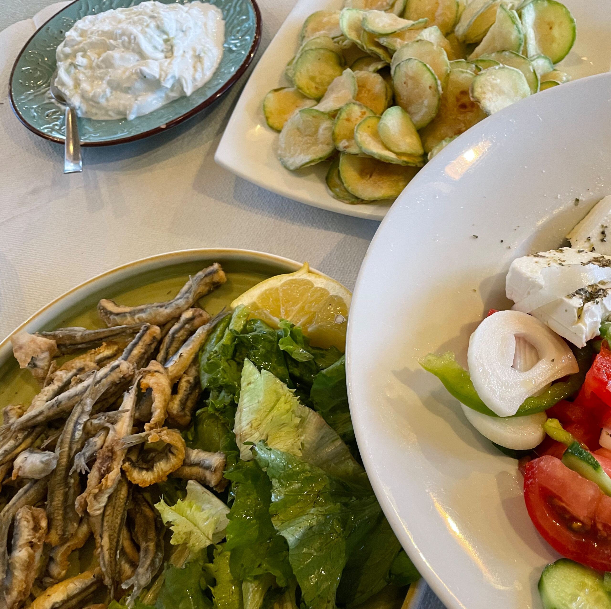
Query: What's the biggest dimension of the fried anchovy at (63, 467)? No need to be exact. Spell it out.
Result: Ten centimetres.
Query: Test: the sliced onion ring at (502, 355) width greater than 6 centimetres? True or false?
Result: False.
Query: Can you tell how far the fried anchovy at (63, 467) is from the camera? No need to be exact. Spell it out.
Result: Forty-one centimetres.
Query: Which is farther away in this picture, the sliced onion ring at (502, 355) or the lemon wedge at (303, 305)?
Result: The lemon wedge.
